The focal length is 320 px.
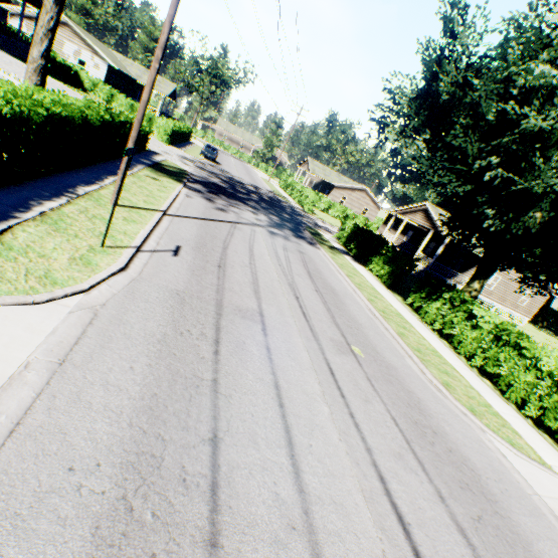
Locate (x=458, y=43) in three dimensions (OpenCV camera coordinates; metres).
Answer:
(7.24, -9.48, 13.15)

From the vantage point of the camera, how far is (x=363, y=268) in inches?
810

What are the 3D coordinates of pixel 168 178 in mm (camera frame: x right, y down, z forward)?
(-5977, -5417, 17300)

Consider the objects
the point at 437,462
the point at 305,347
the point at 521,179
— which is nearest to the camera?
the point at 437,462

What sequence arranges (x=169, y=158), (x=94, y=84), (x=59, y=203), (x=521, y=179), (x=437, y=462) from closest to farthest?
(x=437, y=462)
(x=59, y=203)
(x=521, y=179)
(x=169, y=158)
(x=94, y=84)

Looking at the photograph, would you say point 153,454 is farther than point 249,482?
No

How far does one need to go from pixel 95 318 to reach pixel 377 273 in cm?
1701

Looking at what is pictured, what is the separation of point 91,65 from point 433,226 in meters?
42.8

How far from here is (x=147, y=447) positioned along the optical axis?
363 cm

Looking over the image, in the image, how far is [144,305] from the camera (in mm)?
6072

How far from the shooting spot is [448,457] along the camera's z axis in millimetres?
6308

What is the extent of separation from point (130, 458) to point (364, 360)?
6.43m

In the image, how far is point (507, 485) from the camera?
642 centimetres

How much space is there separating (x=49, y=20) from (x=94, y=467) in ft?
50.5

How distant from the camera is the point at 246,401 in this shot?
5067 millimetres

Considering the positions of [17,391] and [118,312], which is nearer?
[17,391]

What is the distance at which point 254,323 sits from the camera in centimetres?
754

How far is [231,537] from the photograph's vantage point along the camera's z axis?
3.22 m

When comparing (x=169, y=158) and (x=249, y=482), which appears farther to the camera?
(x=169, y=158)

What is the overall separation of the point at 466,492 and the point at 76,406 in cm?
632

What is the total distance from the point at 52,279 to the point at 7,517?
3.77m

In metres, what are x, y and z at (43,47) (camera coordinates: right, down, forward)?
(-8.69, -8.53, 11.82)

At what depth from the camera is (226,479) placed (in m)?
3.76
